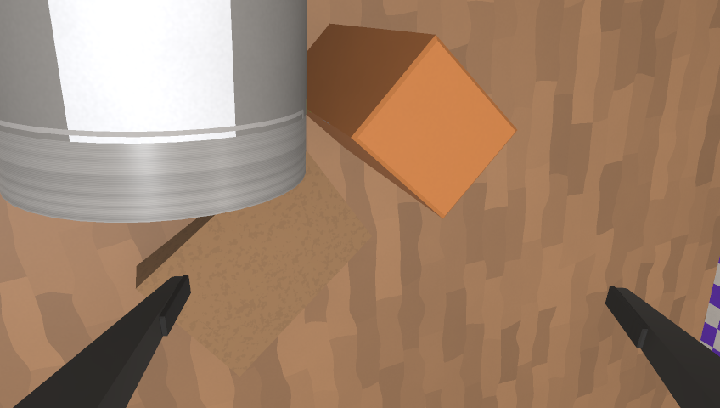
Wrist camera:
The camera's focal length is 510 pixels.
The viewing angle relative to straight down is 30°.
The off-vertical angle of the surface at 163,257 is 1°.
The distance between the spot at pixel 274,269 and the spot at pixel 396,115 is 4 inches.
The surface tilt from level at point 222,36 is 17°.
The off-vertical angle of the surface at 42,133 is 57°.
